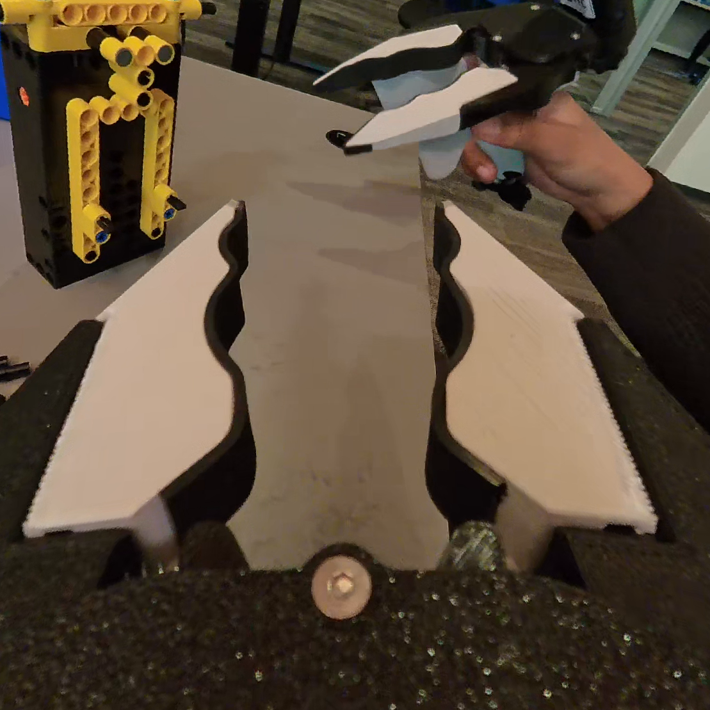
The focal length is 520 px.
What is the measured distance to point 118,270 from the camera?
239 millimetres

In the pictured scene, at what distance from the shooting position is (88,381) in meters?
0.081

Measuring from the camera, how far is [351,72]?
300 millimetres

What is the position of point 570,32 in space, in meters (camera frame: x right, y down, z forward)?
(0.126, -0.188, 0.271)

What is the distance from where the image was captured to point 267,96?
412 millimetres

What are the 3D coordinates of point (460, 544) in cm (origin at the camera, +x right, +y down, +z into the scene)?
(1.2, 2.0, 6.5)

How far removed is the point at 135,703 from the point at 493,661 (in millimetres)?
32

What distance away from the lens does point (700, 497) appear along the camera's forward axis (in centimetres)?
7.0

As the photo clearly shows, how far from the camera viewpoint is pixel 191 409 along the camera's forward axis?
7.8 cm

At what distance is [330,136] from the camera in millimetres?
393

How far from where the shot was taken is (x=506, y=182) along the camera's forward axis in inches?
14.28

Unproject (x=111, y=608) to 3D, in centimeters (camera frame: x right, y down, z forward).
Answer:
(-2.4, 2.3, 5.5)

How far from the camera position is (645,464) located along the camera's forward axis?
0.239ft
